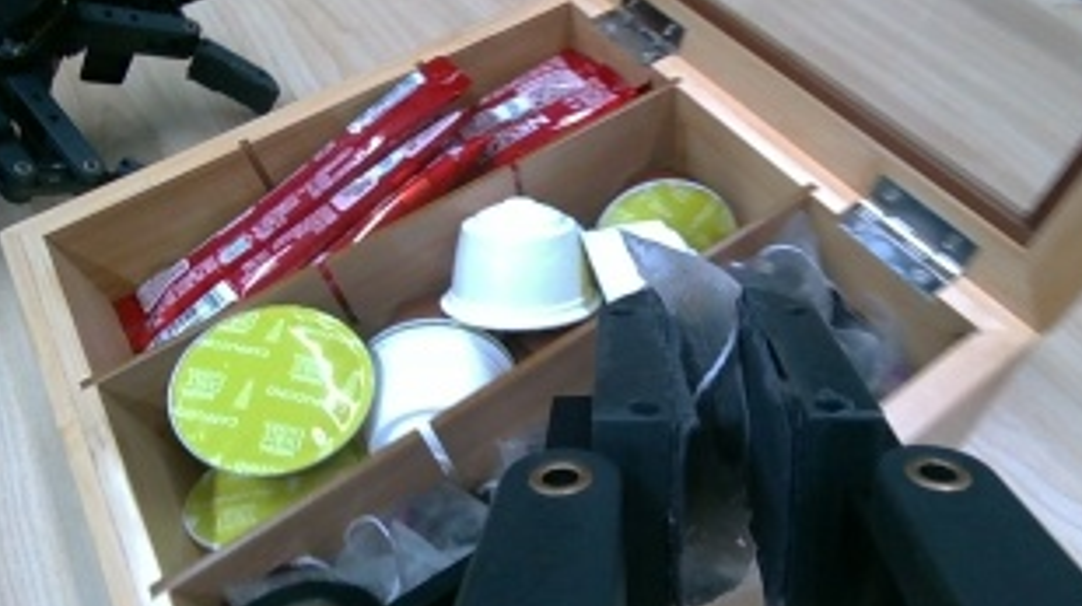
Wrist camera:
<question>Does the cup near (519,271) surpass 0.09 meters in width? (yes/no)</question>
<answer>No.</answer>
